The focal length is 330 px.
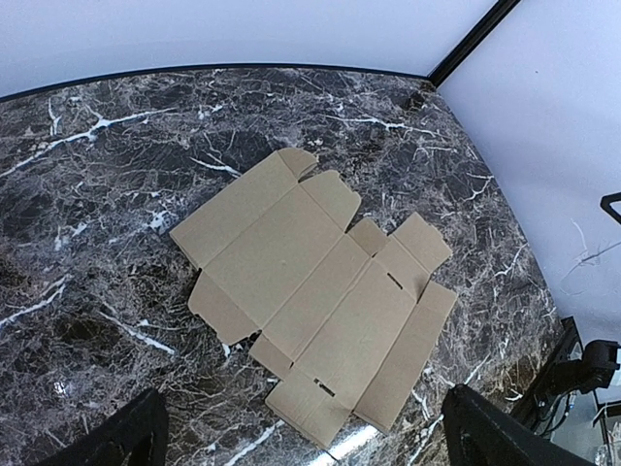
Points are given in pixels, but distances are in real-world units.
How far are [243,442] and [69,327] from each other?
0.674 ft

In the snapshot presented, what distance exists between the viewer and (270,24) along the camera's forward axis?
46.4 centimetres

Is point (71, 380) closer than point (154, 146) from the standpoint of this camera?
Yes

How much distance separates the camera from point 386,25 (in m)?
0.559

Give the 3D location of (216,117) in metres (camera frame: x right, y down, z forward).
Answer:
(-0.118, -0.161, 0.433)

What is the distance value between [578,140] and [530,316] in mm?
406

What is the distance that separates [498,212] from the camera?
0.628 m

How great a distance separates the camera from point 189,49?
444mm

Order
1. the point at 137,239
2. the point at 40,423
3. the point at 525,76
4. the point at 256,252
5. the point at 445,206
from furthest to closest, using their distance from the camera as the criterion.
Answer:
the point at 525,76, the point at 445,206, the point at 256,252, the point at 137,239, the point at 40,423

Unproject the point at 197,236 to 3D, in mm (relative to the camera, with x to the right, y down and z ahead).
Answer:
(-112, 2, 345)

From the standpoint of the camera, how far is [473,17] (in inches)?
23.97

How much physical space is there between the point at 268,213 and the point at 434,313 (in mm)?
258

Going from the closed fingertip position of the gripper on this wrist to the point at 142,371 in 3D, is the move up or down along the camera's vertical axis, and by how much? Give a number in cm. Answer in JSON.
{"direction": "down", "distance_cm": 7.7}

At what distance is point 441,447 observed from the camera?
1.179 feet

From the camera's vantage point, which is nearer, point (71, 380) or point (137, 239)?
point (71, 380)

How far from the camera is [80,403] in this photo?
0.237m

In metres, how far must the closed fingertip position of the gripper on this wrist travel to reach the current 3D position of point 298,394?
0.261

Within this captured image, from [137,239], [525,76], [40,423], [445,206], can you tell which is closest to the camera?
[40,423]

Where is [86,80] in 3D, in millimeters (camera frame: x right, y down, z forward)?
(-308, -221, 372)

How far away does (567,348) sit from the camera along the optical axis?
562 millimetres

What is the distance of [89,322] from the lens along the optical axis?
0.273 meters

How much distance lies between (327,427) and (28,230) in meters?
0.391

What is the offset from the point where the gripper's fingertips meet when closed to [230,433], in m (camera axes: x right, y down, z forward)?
(-0.073, 0.142, 0.191)

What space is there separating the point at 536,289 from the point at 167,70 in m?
0.808

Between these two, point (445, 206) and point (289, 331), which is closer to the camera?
point (289, 331)

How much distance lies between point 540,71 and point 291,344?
0.782 meters

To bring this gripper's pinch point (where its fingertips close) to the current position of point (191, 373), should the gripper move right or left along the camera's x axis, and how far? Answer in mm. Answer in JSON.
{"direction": "left", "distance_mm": 111}
